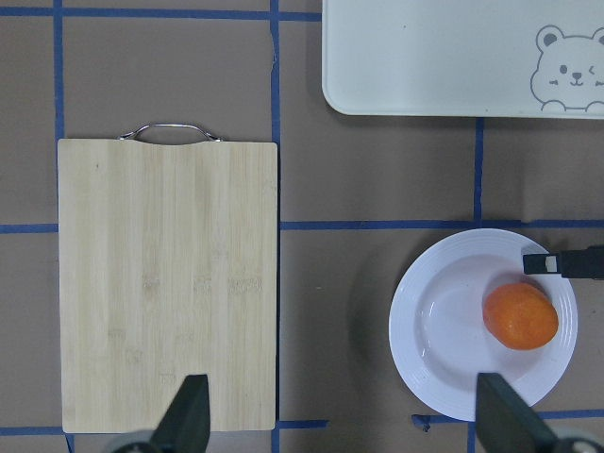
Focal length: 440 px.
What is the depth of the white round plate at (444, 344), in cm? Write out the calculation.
Real span ≈ 22.0 cm
Edges: (391, 346), (573, 298)
Span in the image = √((573 − 391)² + (346 − 298)²) = 188 px
Distance from the camera = focal length × real span / span in the image = 440 × 22.0 / 188 = 51.5 cm
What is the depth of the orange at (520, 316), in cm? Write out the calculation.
Real span ≈ 7.0 cm
Edges: (498, 339), (543, 294)
Span in the image = √((543 − 498)² + (339 − 294)²) = 64 px
Distance from the camera = focal length × real span / span in the image = 440 × 7.0 / 64 = 48.1 cm
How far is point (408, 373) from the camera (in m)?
0.50
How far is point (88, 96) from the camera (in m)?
0.49
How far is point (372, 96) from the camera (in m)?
0.51
